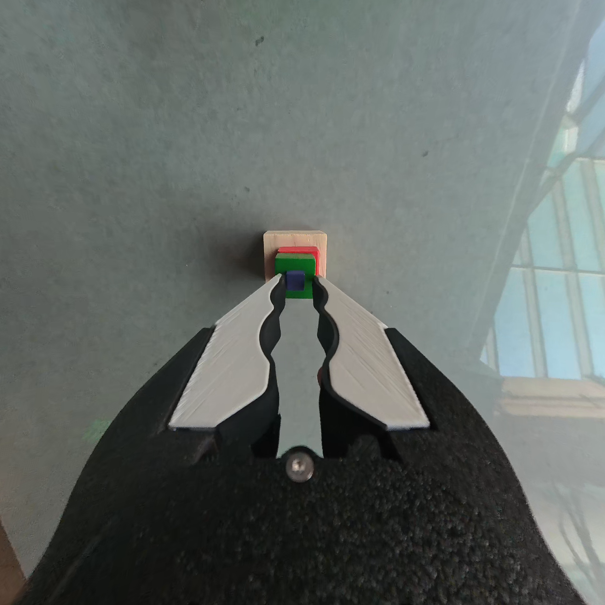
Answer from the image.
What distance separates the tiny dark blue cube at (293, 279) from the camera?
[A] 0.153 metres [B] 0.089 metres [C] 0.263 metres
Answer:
[A] 0.153 metres
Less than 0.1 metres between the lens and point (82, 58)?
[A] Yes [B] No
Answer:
[B] No
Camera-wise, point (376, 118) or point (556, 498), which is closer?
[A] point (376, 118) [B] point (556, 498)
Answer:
[A] point (376, 118)
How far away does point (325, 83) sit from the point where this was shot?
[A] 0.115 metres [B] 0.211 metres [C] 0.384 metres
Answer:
[B] 0.211 metres
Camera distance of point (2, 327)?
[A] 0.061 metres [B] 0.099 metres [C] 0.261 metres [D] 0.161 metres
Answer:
[C] 0.261 metres
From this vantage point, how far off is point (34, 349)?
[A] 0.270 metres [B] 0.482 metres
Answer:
[A] 0.270 metres
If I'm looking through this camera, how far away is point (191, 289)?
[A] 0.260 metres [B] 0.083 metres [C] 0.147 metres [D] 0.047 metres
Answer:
[A] 0.260 metres
